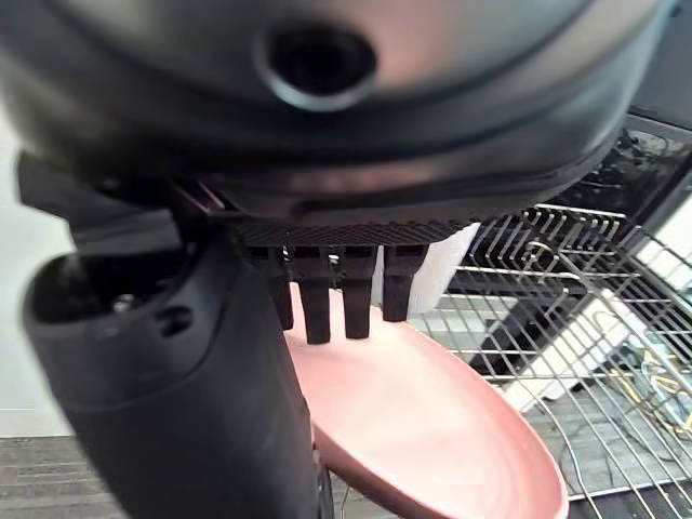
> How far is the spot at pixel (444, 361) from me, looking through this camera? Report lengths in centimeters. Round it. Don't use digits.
twenty-five centimetres
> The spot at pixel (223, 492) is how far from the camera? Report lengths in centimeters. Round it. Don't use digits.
seven centimetres
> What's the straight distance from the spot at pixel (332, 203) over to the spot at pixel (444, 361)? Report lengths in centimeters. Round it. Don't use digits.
twenty-two centimetres
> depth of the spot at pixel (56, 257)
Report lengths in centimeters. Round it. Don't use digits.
six centimetres
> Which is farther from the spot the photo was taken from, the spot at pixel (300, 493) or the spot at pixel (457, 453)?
the spot at pixel (457, 453)
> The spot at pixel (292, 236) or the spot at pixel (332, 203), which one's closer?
the spot at pixel (332, 203)
